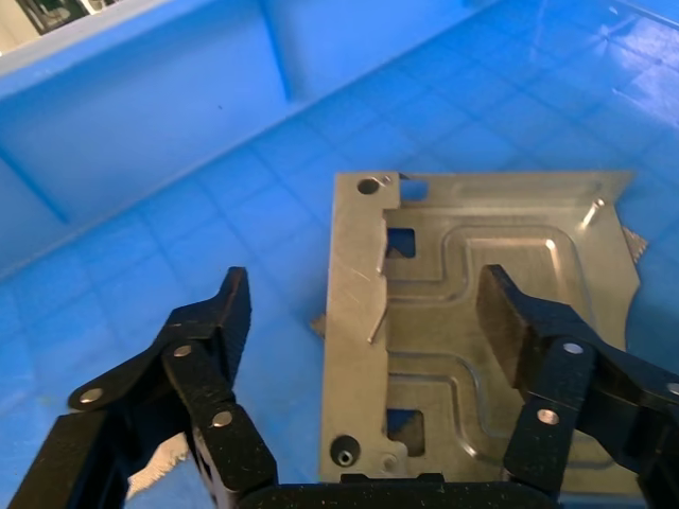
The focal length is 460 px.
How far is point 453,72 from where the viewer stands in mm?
297

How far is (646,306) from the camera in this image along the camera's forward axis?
19.1 cm

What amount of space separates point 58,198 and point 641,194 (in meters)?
0.288

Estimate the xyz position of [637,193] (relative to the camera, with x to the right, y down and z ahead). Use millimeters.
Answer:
(145, -30, 226)

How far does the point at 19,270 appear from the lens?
24.1 cm

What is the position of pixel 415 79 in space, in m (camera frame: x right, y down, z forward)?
(0.049, -0.113, 0.298)

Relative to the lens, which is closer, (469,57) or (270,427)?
(270,427)

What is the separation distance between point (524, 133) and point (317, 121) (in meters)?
0.120

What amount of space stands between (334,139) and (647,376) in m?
0.206

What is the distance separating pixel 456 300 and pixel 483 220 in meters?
0.045

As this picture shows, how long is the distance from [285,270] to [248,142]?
0.100 m

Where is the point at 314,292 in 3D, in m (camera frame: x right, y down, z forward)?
(-0.012, 0.017, 0.212)

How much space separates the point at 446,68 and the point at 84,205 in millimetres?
232

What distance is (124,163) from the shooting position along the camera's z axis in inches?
9.41

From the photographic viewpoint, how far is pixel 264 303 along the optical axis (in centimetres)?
21.1

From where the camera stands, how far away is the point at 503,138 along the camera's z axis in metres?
0.257

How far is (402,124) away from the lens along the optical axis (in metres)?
0.273

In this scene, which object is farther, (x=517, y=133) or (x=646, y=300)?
(x=517, y=133)

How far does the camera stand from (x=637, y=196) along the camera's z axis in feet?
0.737

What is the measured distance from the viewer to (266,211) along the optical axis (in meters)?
0.244

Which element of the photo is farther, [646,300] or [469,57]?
[469,57]
